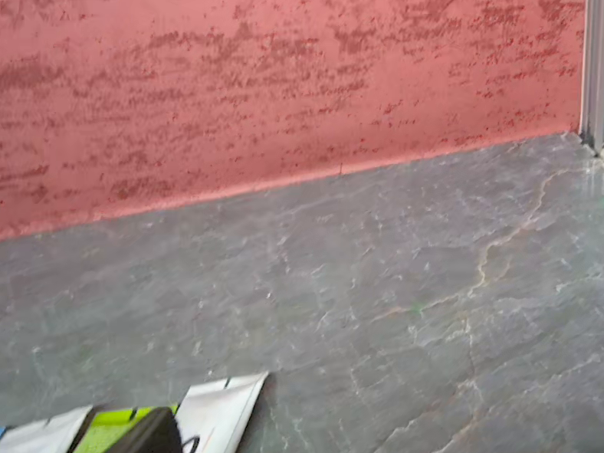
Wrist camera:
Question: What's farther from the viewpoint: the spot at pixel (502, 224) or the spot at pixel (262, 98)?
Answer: spot at pixel (262, 98)

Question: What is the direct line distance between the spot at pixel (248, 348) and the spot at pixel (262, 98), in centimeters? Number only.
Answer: 22.3

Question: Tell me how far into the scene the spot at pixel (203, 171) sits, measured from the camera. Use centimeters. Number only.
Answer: 52.8

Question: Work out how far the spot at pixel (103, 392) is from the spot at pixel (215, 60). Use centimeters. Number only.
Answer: 25.2

